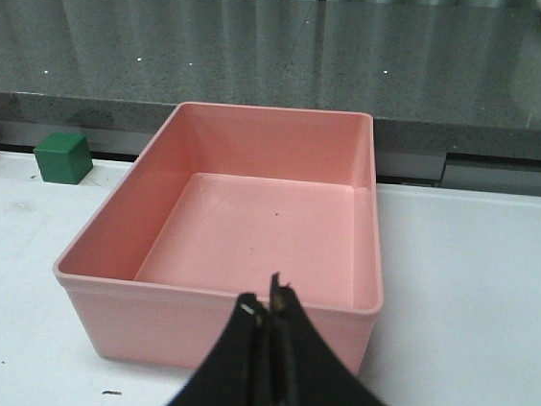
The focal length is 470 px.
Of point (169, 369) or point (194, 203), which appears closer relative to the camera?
point (169, 369)

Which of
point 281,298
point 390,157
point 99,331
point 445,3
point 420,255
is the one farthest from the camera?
point 445,3

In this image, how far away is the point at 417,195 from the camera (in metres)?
0.608

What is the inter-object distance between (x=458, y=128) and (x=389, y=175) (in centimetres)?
10.6

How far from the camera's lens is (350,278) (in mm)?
481

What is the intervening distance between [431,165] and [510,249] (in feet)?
0.476

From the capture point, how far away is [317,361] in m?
0.082

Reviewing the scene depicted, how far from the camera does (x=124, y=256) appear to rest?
450 mm

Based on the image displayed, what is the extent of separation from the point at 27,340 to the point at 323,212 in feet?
1.105

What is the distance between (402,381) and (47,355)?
0.299 metres

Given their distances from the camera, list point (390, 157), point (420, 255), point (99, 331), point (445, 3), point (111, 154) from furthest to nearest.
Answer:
point (445, 3), point (111, 154), point (390, 157), point (420, 255), point (99, 331)

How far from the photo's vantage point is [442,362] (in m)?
0.406

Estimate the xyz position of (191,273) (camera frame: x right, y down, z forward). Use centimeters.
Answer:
(-8.1, 7.1, 48.1)

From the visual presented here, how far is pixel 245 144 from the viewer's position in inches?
23.75

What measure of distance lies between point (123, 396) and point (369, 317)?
20.6 centimetres

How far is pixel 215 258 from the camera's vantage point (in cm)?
49.9

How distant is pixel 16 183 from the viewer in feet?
2.035

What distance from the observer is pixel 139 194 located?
476 millimetres

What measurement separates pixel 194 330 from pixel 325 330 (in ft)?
0.324

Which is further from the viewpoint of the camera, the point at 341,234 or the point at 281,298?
the point at 341,234

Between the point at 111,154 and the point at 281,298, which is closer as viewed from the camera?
the point at 281,298

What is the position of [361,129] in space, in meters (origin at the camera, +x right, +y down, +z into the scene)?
(0.108, -0.088, 0.568)

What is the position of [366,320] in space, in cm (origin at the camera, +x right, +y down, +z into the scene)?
(6.4, 7.8, 31.8)
